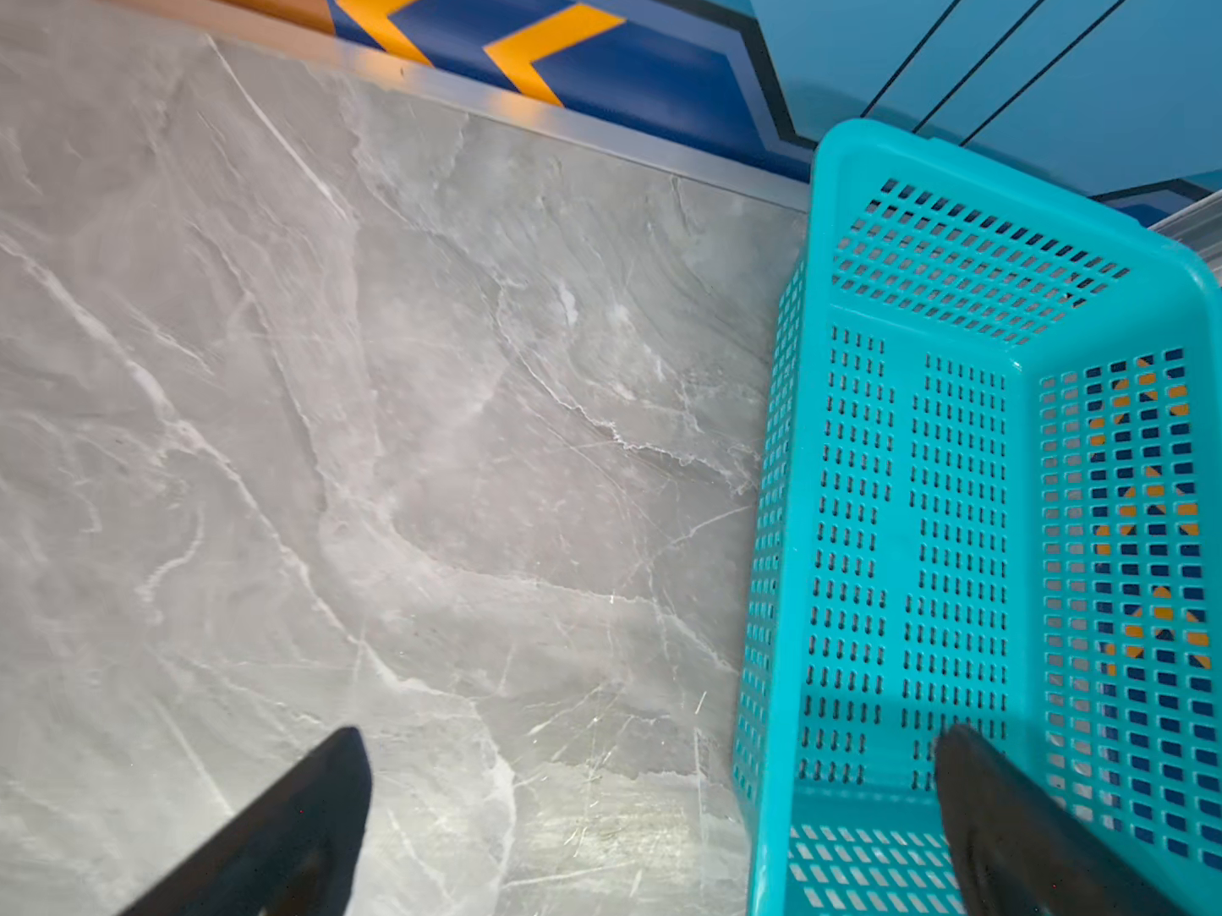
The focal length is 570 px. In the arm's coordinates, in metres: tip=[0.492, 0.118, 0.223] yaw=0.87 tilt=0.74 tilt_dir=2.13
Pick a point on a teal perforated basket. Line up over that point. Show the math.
Teal perforated basket: at (1001, 188)
Spot straight below the gripper: (546, 640)
Offset right in the picture ~ 0.213 m
Offset up in the picture ~ 0.214 m
Picture right, in the arm's axes = (cos(yaw), sin(yaw)) = (cos(0.87), sin(0.87)) = (0.645, 0.764)
Picture up, in the arm's axes = (-sin(yaw), cos(yaw)) = (-0.764, 0.645)
Move = offset right * picture right + offset up * picture up = 0.213 * (0.645, 0.764) + 0.214 * (-0.764, 0.645) = (-0.026, 0.301) m
Goal = tip + move = (0.492, 0.118) + (-0.026, 0.301) = (0.466, 0.419) m
Distance to move = sqrt((-0.026)**2 + 0.301**2) = 0.302 m
Lined up before moving (within 0.02 m)? 0.302 >= 0.02, so no
